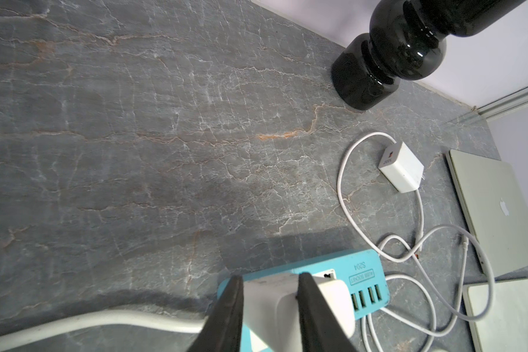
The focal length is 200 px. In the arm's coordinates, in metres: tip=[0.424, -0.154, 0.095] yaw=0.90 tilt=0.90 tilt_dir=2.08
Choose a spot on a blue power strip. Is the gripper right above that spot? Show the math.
Blue power strip: pixel (359, 274)
Spot straight below the gripper: (223, 269)
Gap right in the picture ~ 0.124 m
Gap up in the picture ~ -0.006 m
Picture right, in the arm's axes = (cos(yaw), sin(yaw)) = (cos(0.90), sin(0.90)) = (0.622, 0.783)
Picture up, in the arm's axes = (-sin(yaw), cos(yaw)) = (-0.783, 0.622)
Move = gap right * picture right + gap up * picture up = 0.124 * (0.622, 0.783) + (-0.006) * (-0.783, 0.622) = (0.082, 0.093) m
Target = tip + move = (0.424, -0.154) + (0.082, 0.093) = (0.506, -0.061) m
Length of the move = sqrt(0.082**2 + 0.093**2) = 0.124 m
Lined up (within 0.02 m)? 0.124 >= 0.02, so no
